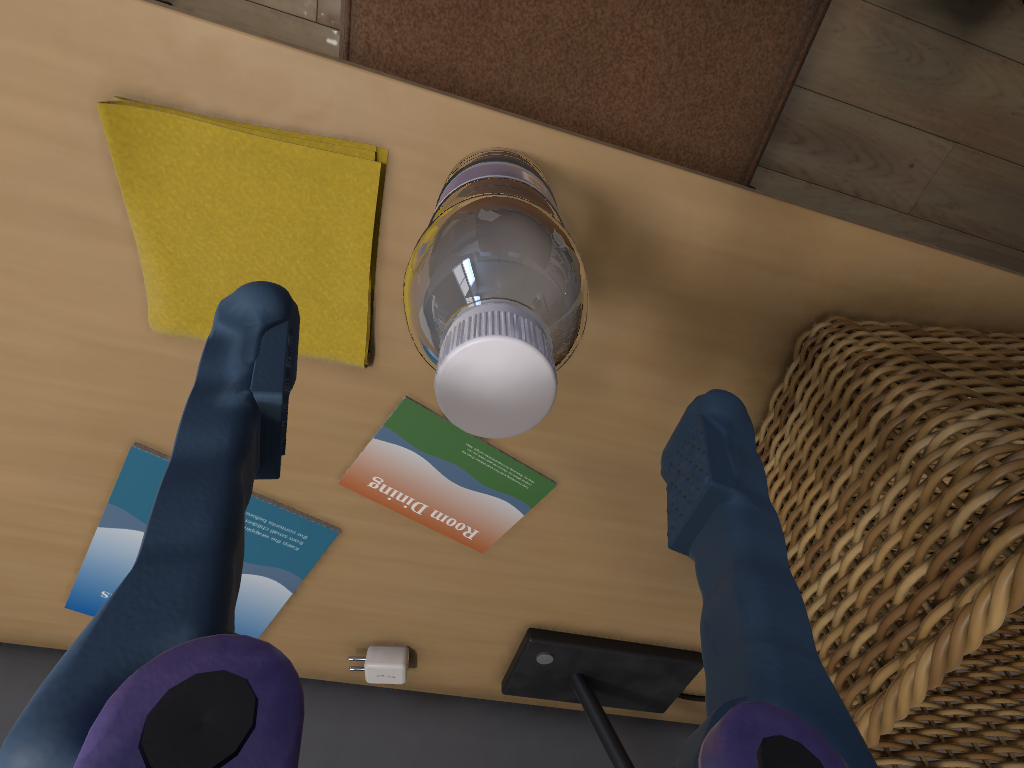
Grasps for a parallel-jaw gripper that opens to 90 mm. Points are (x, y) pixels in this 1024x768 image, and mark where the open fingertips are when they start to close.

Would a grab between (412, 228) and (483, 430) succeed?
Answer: Yes

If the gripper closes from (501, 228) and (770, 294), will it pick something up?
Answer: No

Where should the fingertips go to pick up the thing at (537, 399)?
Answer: [[405, 331], [586, 330]]

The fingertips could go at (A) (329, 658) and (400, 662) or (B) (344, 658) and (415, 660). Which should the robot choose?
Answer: B

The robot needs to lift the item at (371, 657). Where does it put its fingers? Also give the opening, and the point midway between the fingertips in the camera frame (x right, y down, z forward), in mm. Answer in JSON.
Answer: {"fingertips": [[345, 647], [413, 666]], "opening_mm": 77, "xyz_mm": [-139, 290, 538]}

